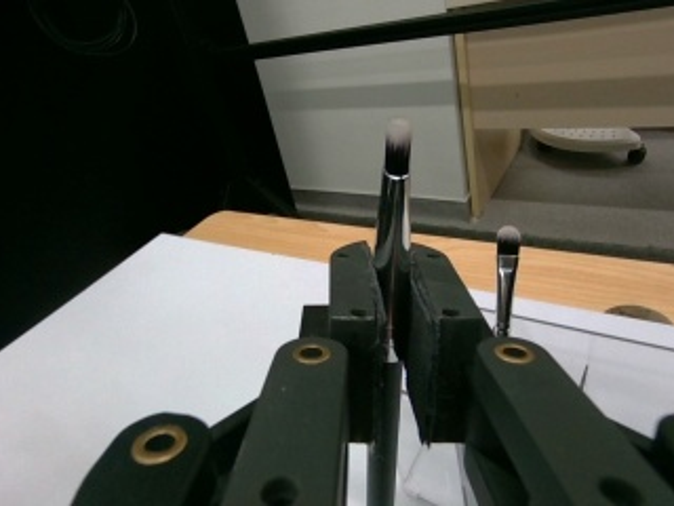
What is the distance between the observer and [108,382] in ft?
1.322

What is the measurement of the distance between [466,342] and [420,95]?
1.432m

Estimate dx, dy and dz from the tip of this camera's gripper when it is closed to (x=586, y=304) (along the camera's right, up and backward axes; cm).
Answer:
(19.3, -3.6, -25.6)

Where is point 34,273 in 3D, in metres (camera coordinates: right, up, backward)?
(-0.800, -0.053, -1.218)

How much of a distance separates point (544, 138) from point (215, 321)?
1.654 metres

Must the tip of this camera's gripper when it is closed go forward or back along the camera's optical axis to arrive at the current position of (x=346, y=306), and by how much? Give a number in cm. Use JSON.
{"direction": "back", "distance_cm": 3.0}

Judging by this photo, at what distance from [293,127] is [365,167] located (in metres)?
0.316

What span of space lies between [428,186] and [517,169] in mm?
443

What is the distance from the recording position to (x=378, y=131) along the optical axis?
5.065 feet

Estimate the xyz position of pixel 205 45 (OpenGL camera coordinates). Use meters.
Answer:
(-0.403, 0.637, -1.405)

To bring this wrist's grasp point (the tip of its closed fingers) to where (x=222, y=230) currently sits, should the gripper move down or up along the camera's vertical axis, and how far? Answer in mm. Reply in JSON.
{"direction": "up", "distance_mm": 37}

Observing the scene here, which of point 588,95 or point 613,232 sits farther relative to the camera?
point 613,232

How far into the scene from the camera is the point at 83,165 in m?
1.289

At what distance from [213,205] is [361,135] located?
584 millimetres

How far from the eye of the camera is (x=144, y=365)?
41.1 cm

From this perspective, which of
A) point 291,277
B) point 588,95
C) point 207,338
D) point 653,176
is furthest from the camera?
point 653,176

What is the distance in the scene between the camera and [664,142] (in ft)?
5.494

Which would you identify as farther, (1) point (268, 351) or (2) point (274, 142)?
(2) point (274, 142)

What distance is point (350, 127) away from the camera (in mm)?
1595

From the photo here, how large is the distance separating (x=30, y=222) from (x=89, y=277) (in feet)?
0.750

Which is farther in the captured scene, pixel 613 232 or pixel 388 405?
pixel 613 232

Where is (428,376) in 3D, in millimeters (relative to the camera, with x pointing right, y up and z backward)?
(16, -21, -79)

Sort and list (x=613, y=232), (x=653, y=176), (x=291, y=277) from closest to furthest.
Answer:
(x=291, y=277)
(x=613, y=232)
(x=653, y=176)

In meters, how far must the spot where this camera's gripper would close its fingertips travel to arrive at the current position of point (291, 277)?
0.360

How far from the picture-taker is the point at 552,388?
0.061 meters

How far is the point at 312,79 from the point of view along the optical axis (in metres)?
1.557

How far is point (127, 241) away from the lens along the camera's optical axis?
4.700ft
